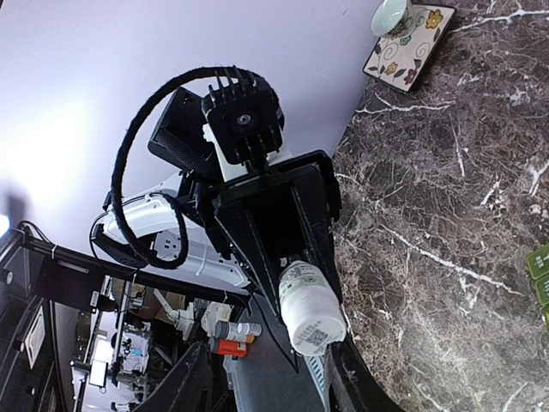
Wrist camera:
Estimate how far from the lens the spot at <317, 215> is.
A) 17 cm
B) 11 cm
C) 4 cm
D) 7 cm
A
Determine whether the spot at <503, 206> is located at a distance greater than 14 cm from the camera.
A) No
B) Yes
B
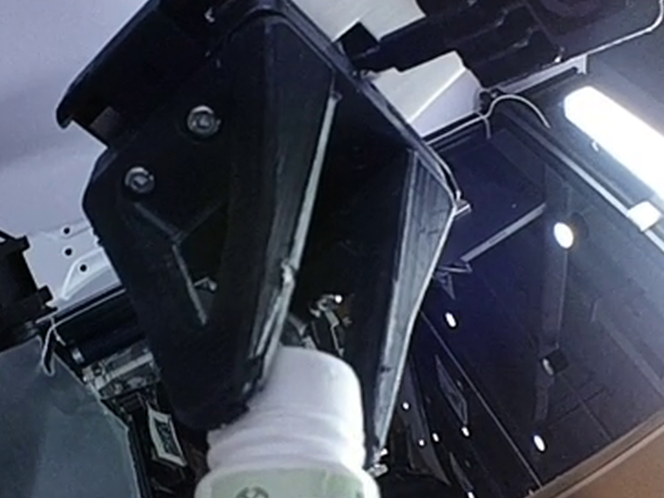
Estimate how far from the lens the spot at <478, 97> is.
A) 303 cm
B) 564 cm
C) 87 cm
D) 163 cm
C
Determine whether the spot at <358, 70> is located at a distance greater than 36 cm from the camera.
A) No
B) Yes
A
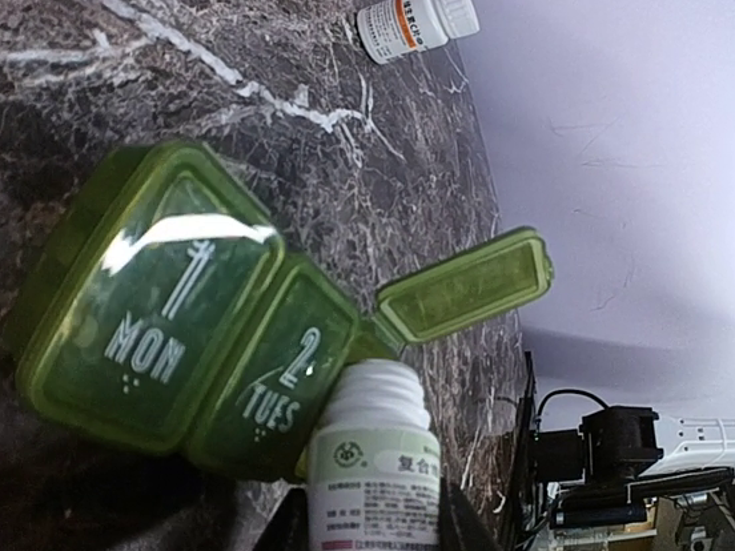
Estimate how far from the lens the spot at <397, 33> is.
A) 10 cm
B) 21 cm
B
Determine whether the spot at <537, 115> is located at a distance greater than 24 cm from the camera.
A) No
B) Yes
B
